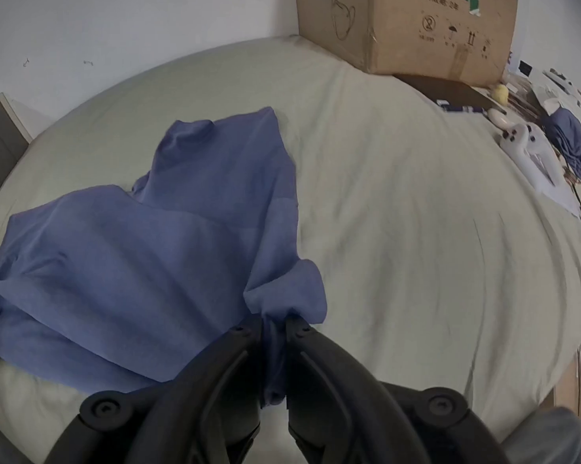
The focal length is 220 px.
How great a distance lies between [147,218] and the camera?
0.187 meters

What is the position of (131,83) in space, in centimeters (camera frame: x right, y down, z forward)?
(-56.4, -53.7, 55.2)

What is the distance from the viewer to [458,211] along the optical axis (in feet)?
0.604

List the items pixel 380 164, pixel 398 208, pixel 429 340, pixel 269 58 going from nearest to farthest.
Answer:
pixel 429 340 < pixel 398 208 < pixel 380 164 < pixel 269 58

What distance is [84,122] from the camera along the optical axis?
16.47 inches

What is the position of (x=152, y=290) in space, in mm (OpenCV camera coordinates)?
(-108, 48, 152)

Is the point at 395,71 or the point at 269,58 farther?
the point at 269,58

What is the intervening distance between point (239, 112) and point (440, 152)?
28.3 centimetres

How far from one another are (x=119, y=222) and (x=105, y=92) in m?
0.912

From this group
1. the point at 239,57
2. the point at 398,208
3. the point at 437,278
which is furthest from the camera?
the point at 239,57

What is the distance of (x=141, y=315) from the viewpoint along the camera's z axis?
0.141 metres

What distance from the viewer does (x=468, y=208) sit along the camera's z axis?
186 mm

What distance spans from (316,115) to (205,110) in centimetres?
18.2

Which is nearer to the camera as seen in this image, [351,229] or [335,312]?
[335,312]

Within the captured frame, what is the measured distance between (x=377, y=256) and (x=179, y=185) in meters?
0.196

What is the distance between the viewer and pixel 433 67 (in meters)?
0.380

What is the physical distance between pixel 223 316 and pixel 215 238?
2.50 inches

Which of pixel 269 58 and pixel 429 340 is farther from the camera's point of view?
pixel 269 58

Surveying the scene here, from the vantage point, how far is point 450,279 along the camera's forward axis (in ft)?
0.495

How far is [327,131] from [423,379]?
0.266m

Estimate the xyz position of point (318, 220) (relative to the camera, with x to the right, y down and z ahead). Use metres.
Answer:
(0.023, -0.009, 0.186)

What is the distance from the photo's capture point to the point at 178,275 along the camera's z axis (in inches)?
6.29

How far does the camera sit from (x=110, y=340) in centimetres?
12.8
